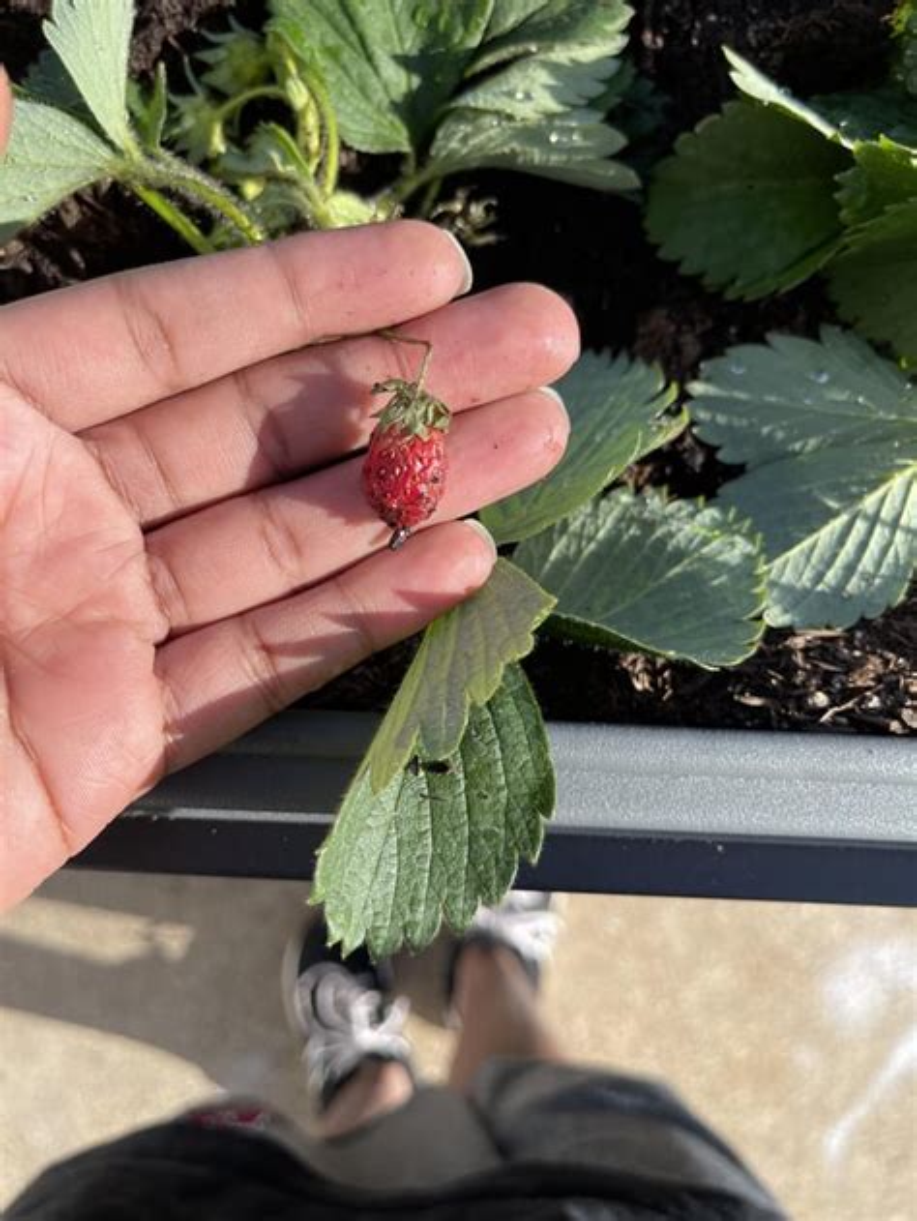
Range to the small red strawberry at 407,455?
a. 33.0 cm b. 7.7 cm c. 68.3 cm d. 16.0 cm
a
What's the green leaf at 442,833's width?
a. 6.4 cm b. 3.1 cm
b
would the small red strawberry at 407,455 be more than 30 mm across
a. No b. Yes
a
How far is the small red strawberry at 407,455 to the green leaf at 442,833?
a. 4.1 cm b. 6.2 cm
b
